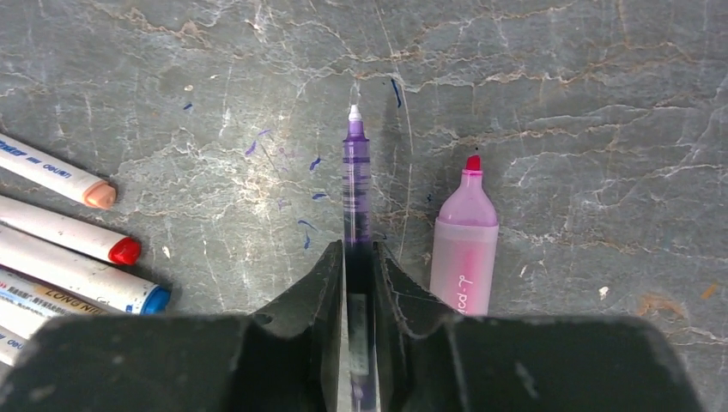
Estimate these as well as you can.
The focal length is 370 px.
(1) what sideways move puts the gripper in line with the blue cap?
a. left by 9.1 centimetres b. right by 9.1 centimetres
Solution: a.
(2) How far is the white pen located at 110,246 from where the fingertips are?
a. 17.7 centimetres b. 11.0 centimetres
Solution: b.
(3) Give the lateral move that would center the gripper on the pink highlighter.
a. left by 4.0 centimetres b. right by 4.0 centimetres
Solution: b.
